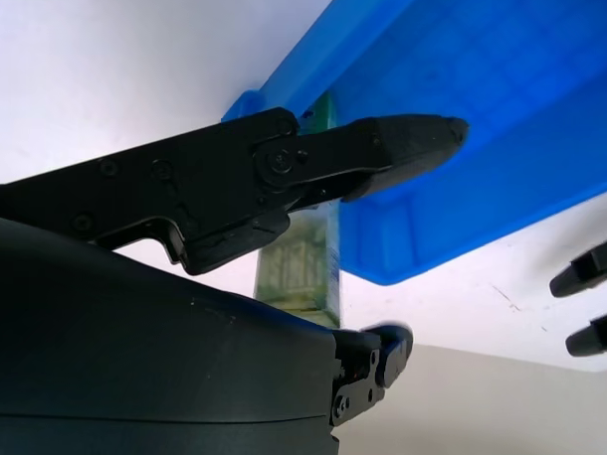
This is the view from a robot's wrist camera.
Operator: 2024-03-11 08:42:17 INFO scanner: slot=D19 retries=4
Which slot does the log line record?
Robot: The log line records slot D19.
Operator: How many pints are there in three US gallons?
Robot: There are 24 pints in three US gallons.
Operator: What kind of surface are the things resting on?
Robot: They are on a plain white surface.
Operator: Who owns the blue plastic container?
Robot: Can't tell from the photo
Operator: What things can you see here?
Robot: Black grippers, a blue plastic bin, a greenish box-shaped object
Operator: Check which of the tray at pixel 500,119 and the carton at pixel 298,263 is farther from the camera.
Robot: tray
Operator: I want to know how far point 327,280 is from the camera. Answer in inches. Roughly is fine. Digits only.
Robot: 6
